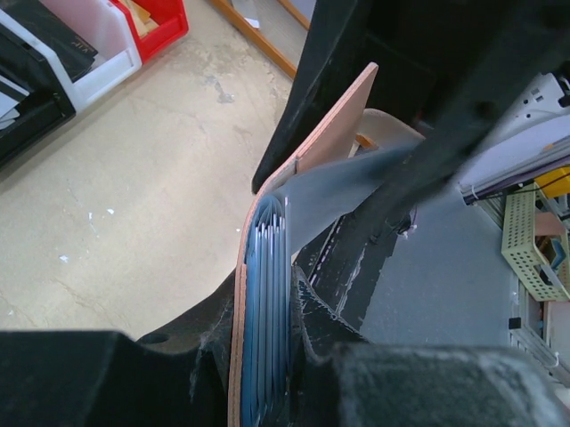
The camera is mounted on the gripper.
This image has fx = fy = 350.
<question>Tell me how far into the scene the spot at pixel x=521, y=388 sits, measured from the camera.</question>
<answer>The depth is 3.4 cm.</answer>
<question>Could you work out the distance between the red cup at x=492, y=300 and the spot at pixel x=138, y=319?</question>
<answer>I can't find the red cup in this picture.</answer>
